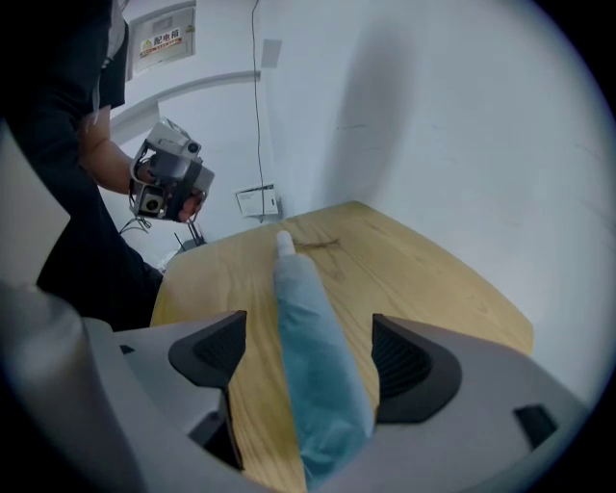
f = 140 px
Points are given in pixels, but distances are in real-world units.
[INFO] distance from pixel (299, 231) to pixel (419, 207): 30.5 cm
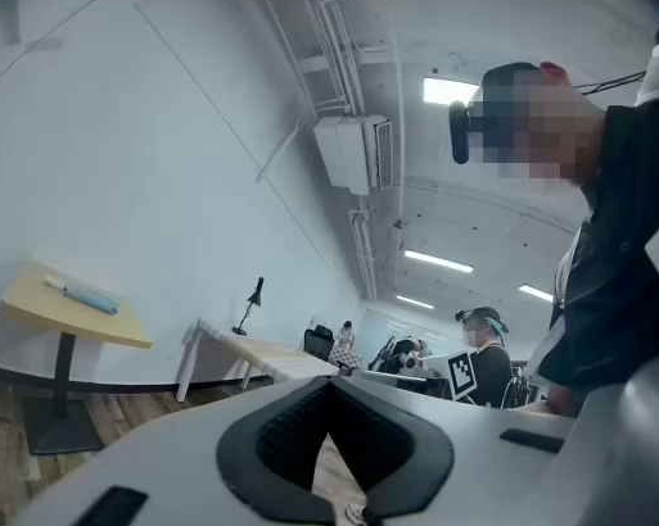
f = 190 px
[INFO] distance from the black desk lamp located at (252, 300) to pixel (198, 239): 64.5 cm
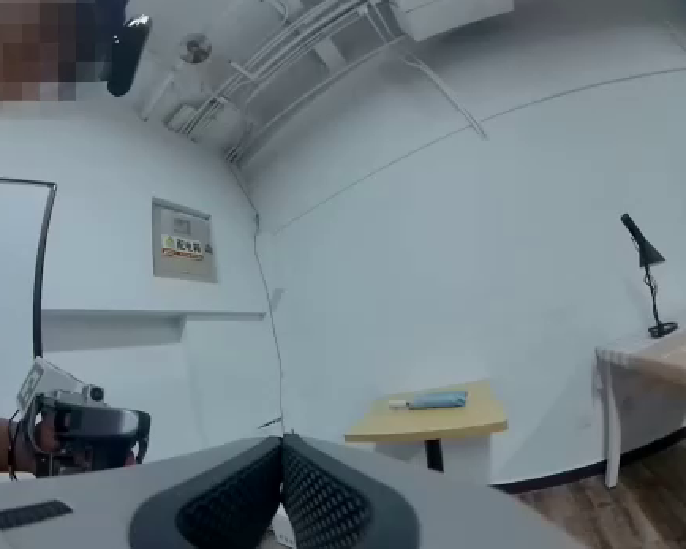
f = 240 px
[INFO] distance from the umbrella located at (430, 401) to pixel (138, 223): 170.0 cm
